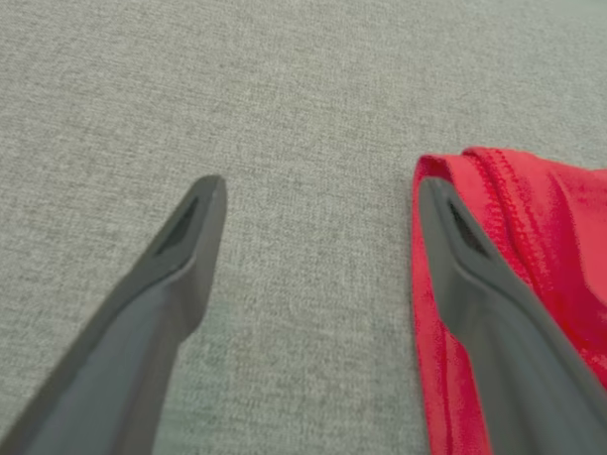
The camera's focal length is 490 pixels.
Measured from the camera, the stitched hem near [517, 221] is 147 millimeters away.
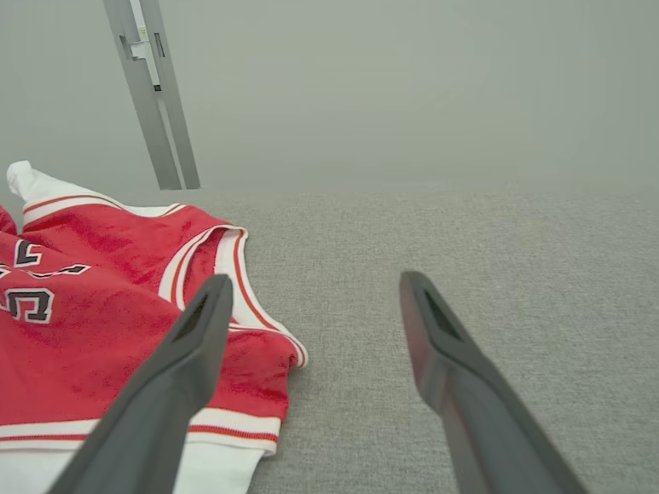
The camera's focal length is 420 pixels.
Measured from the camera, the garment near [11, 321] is 246 millimeters away.
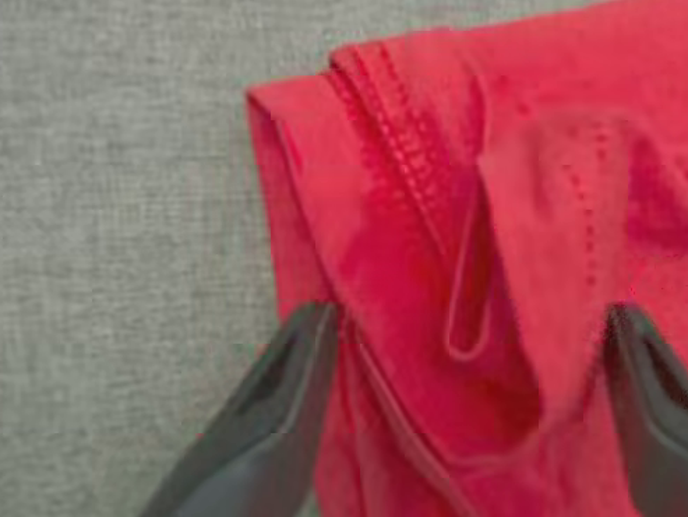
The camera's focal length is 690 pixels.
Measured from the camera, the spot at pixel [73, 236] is 113 millimeters away.
